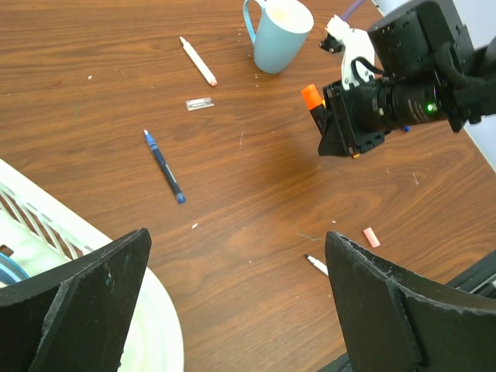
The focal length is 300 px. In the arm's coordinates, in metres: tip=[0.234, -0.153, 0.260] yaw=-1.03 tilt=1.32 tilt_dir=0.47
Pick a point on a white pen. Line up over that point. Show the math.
White pen: at (197, 60)
Where the gripper would land: (187, 298)
Offset right in the image ≈ -0.022 m (measured parallel to the ground, though from here the point appears right of the landing spot)
Offset up in the image ≈ 0.379 m
Image right, in the arm's axes = (cos(yaw), sin(yaw)) = (cos(-1.03), sin(-1.03)) = (0.515, -0.857)
Image up, in the arm's axes = (-sin(yaw), cos(yaw)) = (0.857, 0.515)
Move = offset right * image right + offset up * image up = -0.022 * (0.515, -0.857) + 0.379 * (0.857, 0.515) = (0.313, 0.214) m
Goal = tip + move = (0.234, -0.153) + (0.313, 0.214) = (0.547, 0.061) m
Length of the move = sqrt(0.313^2 + 0.214^2) = 0.379 m
Lined up before the move (within 0.02 m)? 0.379 >= 0.02, so no
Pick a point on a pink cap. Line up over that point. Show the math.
Pink cap: at (369, 232)
Where the gripper would land: (187, 298)
Offset right in the image ≈ 0.270 m
Offset up in the image ≈ 0.105 m
Image right, in the arm's axes = (cos(yaw), sin(yaw)) = (cos(-1.03), sin(-1.03)) = (0.515, -0.857)
Image up, in the arm's axes = (-sin(yaw), cos(yaw)) = (0.857, 0.515)
Move = offset right * image right + offset up * image up = 0.270 * (0.515, -0.857) + 0.105 * (0.857, 0.515) = (0.229, -0.177) m
Goal = tip + move = (0.234, -0.153) + (0.229, -0.177) = (0.463, -0.330) m
Length of the move = sqrt(0.229^2 + (-0.177)^2) = 0.289 m
Lined up before the move (within 0.02 m)? 0.289 >= 0.02, so no
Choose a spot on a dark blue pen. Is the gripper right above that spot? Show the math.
Dark blue pen: at (150, 141)
Where the gripper would land: (187, 298)
Offset right in the image ≈ -0.071 m
Offset up in the image ≈ 0.204 m
Image right, in the arm's axes = (cos(yaw), sin(yaw)) = (cos(-1.03), sin(-1.03)) = (0.515, -0.857)
Image up, in the arm's axes = (-sin(yaw), cos(yaw)) = (0.857, 0.515)
Move = offset right * image right + offset up * image up = -0.071 * (0.515, -0.857) + 0.204 * (0.857, 0.515) = (0.138, 0.166) m
Goal = tip + move = (0.234, -0.153) + (0.138, 0.166) = (0.372, 0.013) m
Length of the move = sqrt(0.138^2 + 0.166^2) = 0.216 m
Lined up (within 0.02 m)? 0.216 >= 0.02, so no
